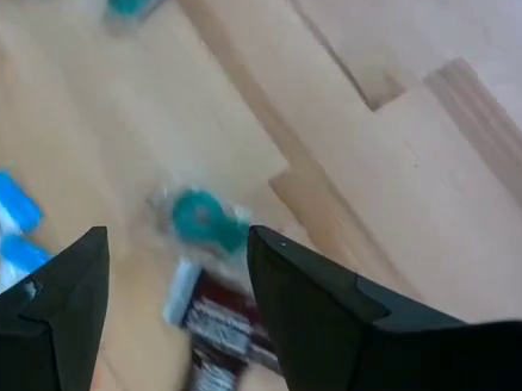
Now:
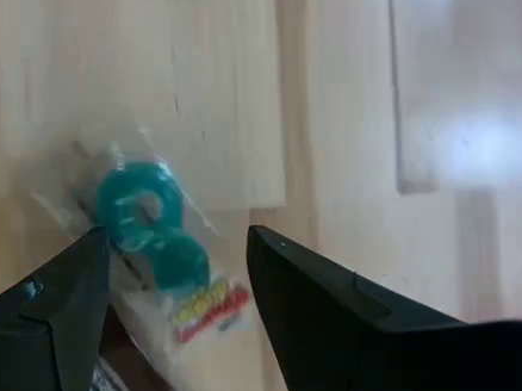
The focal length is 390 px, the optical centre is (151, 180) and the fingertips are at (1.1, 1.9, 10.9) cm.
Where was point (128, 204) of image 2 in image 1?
[189, 218]
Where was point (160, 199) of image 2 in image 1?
[205, 207]
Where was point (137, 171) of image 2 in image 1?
[184, 196]
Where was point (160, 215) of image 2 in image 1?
[209, 216]
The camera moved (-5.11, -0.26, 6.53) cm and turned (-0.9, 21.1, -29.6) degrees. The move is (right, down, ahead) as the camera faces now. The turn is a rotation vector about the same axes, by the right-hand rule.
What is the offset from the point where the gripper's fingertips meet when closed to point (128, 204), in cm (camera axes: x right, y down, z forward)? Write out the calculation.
Match in image 1: (189, 218)
Lens distortion: small
With the camera's turn undone = (189, 218) rotated by (0.9, -21.1, 29.6) degrees = (26, 190)
Disparity in x = 26 − 128 = -102 px
Pixels from centre = 26 − 151 = -125 px
Depth = (focal length × move right − pixels from centre × move ahead) / disparity = (390 × (-5.11) − (-125) × 6.53) / (-102) = (-1992.9 − (-816.25)) / (-102) = -1176.65 / (-102) = 11.5 cm
Right of the camera = (x − centre x) × depth / focal length = (128 − 151) × 11.5 / 390 = -0.7 cm
Down from the camera = (y − centre y) × depth / focal length = (204 − 180) × 11.5 / 390 = 0.7 cm
Offset = (right, down, depth) − fingertips = (-0.7, 0.7, 11.5) − (1.1, 1.9, 10.9) = (-1.8, -1.2, 0.6) cm
Between the fingers? maybe
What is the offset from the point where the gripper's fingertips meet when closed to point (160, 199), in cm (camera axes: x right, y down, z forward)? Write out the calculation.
Match in image 1: (205, 207)
Lens distortion: small
With the camera's turn undone = (205, 207) rotated by (0.9, -21.1, 29.6) degrees = (46, 188)
Disparity in x = 46 − 160 = -114 px
Pixels from centre = 46 − 151 = -105 px
Depth = (focal length × move right − pixels from centre × move ahead) / disparity = (390 × (-5.11) − (-105) × 6.53) / (-114) = (-1992.9 − (-685.65)) / (-114) = -1307.25 / (-114) = 11.5 cm
Right of the camera = (x − centre x) × depth / focal length = (160 − 151) × 11.5 / 390 = 0.3 cm
Down from the camera = (y − centre y) × depth / focal length = (199 − 180) × 11.5 / 390 = 0.6 cm
Offset = (right, down, depth) − fingertips = (0.3, 0.6, 11.5) − (1.1, 1.9, 10.9) = (-0.8, -1.3, 0.6) cm
Between the fingers? maybe
